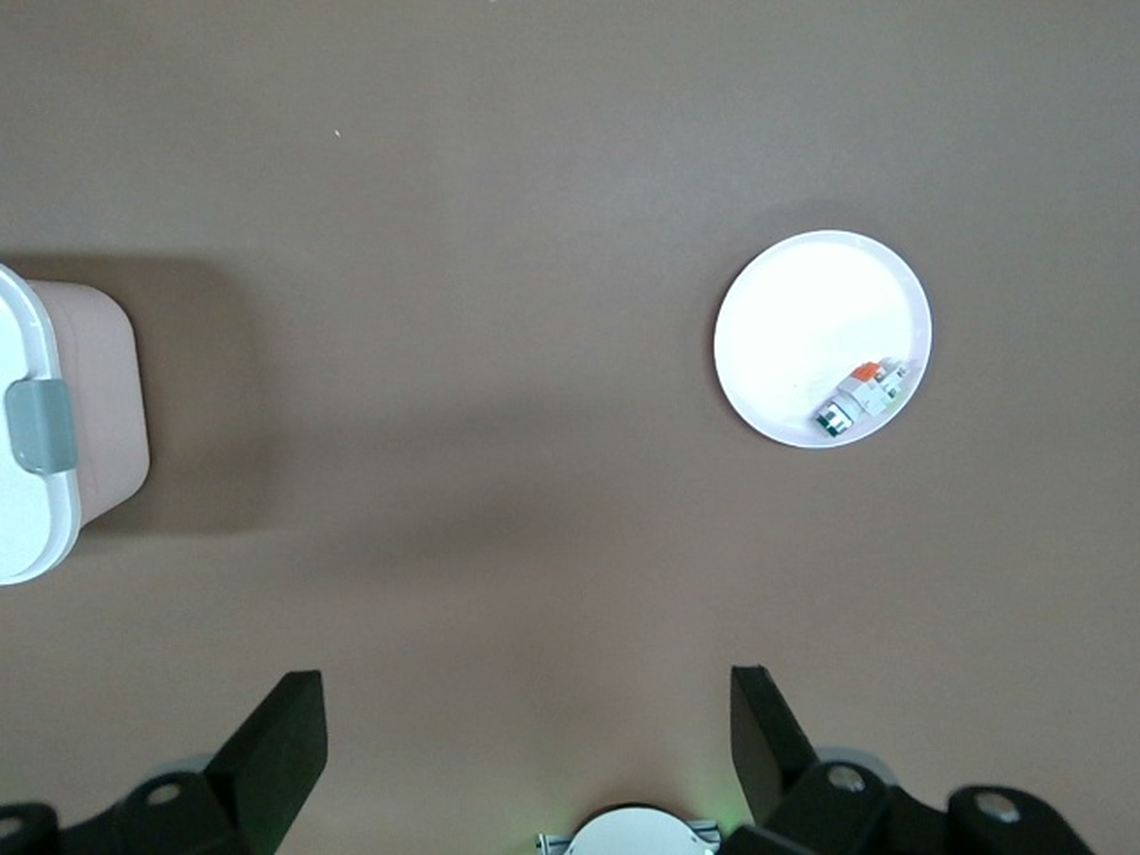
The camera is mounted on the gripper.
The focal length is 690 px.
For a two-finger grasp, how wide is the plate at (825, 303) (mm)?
186 mm
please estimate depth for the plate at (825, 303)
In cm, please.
59.1 cm
